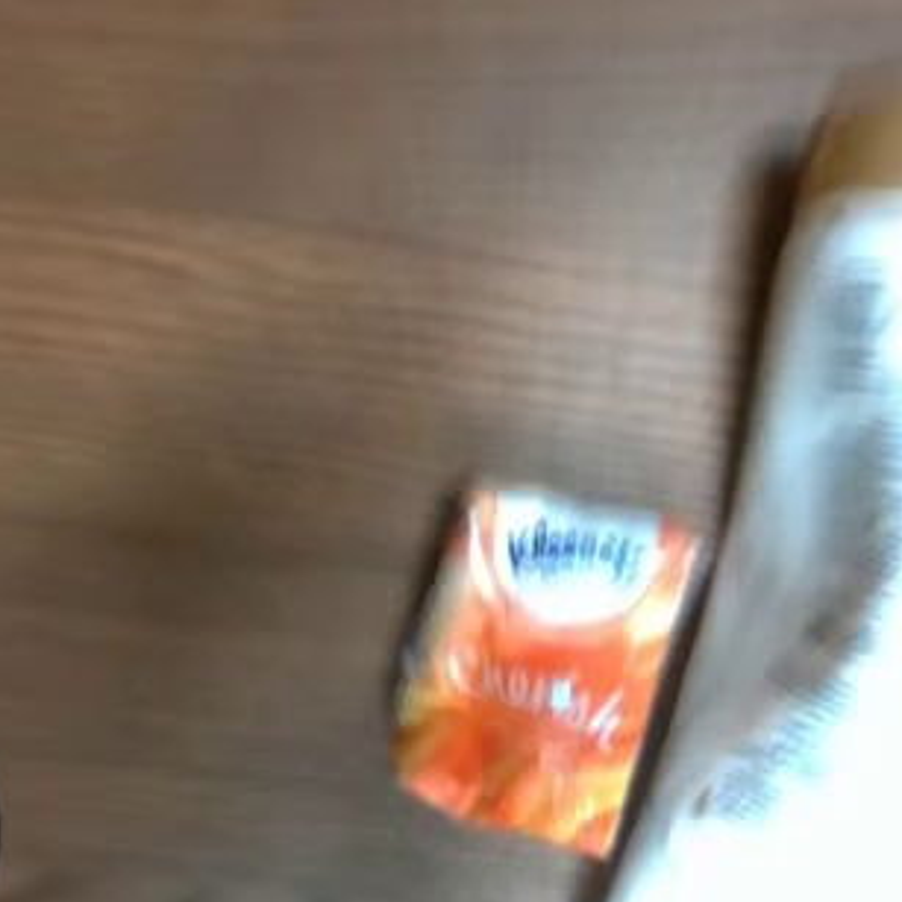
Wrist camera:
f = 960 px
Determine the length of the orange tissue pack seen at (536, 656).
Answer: 2.9 inches
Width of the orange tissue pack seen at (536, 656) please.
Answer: 2.0 inches
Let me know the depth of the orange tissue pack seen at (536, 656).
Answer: 7.9 inches
